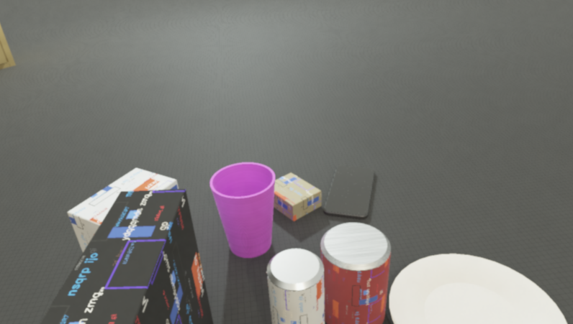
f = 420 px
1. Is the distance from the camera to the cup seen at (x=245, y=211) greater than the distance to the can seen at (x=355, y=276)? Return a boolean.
true
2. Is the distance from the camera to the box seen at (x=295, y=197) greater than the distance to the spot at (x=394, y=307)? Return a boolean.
true
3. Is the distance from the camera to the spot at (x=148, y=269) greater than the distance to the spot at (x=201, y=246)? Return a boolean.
false
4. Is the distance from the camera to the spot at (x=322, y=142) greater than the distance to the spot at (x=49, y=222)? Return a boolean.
true
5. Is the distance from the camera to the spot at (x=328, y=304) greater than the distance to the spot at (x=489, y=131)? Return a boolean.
false
